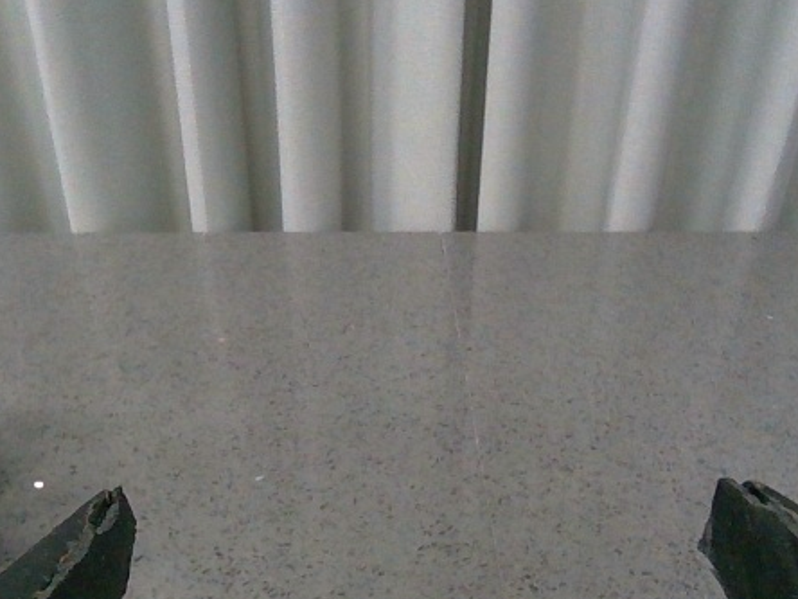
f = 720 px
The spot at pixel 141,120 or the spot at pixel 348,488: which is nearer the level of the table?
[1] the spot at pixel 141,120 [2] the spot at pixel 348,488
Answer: [2]
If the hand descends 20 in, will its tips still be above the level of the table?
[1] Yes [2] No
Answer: [2]
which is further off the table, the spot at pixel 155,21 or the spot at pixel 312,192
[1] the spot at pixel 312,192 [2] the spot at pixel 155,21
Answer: [2]
